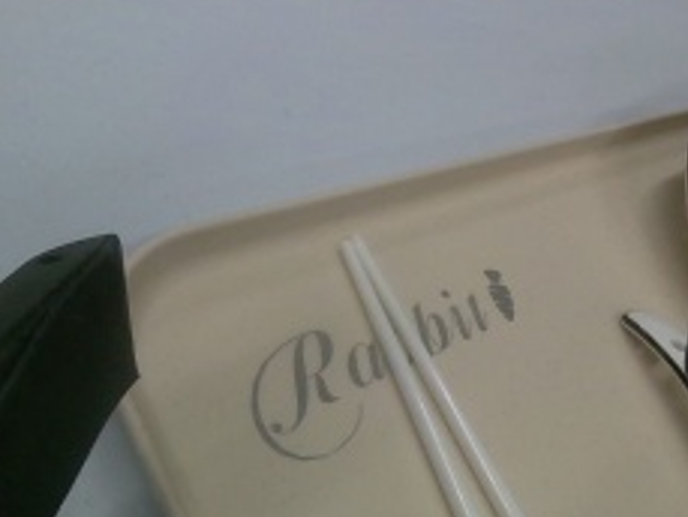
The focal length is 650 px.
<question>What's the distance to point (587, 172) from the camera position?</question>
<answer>28.0 centimetres</answer>
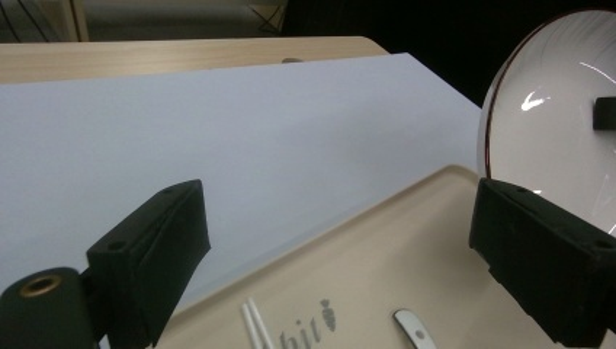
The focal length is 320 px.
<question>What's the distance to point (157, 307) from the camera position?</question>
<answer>6.7 centimetres</answer>
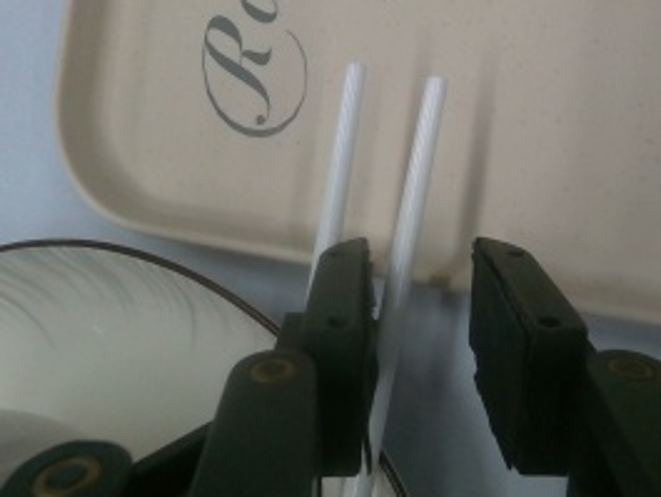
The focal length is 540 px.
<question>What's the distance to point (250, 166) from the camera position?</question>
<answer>14.3 centimetres</answer>
